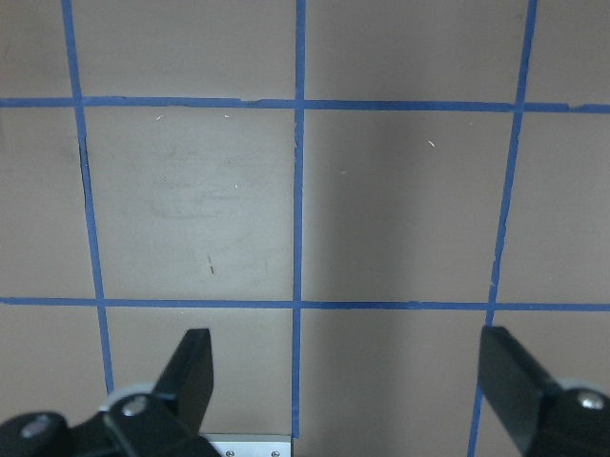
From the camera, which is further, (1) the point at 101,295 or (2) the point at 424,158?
(1) the point at 101,295

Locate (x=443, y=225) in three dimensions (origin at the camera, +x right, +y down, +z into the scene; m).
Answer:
(0.154, -0.002, 0.524)

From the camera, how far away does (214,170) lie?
1.653 ft

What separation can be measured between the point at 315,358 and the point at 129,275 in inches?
9.90

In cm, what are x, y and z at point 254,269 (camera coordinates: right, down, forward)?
(-7.1, 5.2, 53.6)

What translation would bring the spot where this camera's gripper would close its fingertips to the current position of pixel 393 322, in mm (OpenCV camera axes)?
(89, 80, 398)

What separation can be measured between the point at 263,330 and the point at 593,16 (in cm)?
50.9

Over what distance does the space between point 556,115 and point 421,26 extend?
180 millimetres

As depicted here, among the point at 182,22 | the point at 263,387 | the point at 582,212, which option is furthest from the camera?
the point at 263,387

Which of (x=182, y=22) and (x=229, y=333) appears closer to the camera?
(x=182, y=22)

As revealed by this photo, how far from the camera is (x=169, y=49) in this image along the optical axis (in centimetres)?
46.9

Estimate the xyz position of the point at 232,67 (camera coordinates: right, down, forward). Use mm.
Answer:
(-86, -171, 475)

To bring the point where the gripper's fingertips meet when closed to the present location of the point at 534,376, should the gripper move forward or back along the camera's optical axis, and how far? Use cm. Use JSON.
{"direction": "back", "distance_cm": 4.9}

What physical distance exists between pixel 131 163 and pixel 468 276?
0.417 meters

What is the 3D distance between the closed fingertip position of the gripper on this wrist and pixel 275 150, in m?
0.365

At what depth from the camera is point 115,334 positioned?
21.94 inches

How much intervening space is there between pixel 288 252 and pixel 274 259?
0.019 m

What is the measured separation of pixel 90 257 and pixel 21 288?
0.320 feet

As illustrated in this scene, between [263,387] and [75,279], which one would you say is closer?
[75,279]

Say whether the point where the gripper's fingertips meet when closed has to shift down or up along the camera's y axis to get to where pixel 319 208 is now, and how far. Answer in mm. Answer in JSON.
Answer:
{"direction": "up", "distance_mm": 61}

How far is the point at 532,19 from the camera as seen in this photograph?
1.526ft

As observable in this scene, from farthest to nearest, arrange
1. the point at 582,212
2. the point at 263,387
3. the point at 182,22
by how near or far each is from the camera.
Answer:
the point at 263,387 → the point at 582,212 → the point at 182,22

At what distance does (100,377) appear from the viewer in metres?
0.573

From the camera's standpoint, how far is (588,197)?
0.517 m

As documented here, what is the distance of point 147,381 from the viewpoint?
57.5 cm

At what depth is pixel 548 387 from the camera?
10.8 centimetres

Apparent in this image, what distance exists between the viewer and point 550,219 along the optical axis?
1.719 feet
